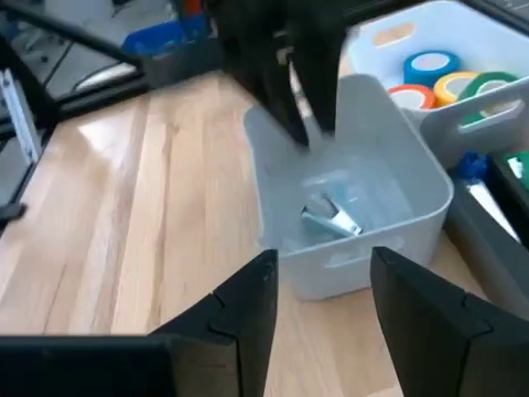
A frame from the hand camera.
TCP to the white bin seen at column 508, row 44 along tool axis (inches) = 11.2
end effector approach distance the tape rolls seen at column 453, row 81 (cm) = 32.1
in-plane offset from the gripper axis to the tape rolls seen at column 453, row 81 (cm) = right: 17.1, then up: 4.3
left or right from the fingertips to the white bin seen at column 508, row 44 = right
